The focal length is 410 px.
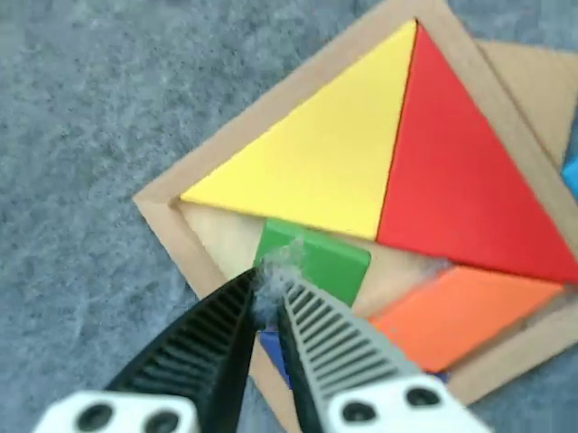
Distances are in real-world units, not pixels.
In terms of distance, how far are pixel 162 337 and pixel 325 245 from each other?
2.34 inches

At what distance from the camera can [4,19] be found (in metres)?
0.150

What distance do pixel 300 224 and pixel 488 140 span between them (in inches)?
2.51

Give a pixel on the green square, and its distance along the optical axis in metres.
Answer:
(330, 265), 0.134 metres

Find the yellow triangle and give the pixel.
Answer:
(307, 172)

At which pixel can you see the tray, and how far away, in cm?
(272, 116), 13.4 cm

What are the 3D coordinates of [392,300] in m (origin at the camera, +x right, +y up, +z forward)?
(0.036, -0.029, 0.140)

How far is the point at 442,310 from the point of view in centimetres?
13.1

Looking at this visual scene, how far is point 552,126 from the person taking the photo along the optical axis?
4.89 inches

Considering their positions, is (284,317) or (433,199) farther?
(433,199)

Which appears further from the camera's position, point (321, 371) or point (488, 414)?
point (488, 414)

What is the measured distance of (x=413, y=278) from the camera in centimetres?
13.8

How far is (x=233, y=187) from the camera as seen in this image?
13.7 cm

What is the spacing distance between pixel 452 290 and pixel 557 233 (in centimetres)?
3.6

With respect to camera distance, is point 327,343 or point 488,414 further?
point 488,414

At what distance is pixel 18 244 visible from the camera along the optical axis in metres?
0.158

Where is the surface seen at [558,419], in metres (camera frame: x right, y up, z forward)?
(0.093, -0.070, 0.140)

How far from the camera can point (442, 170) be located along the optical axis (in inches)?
5.05

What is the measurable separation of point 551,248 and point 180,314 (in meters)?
0.127

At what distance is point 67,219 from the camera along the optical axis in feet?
0.507
